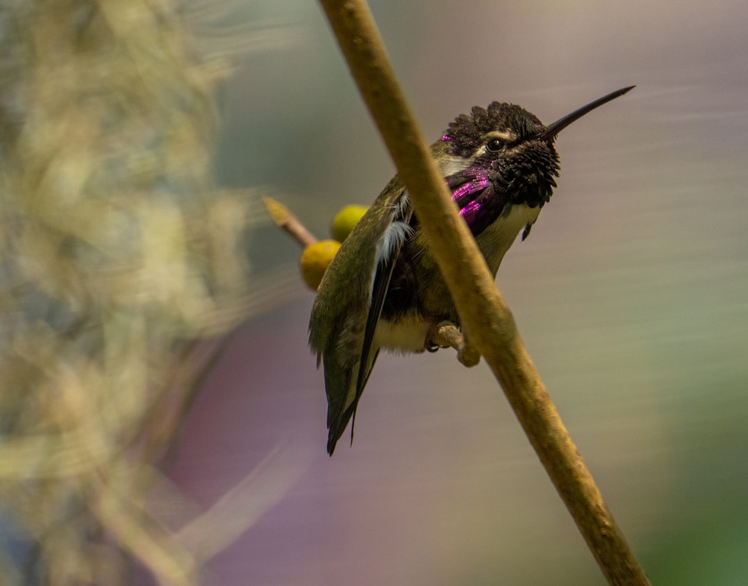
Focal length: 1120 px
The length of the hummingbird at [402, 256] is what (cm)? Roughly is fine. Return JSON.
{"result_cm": 8}
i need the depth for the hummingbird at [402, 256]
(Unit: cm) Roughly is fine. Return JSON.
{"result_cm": 18}
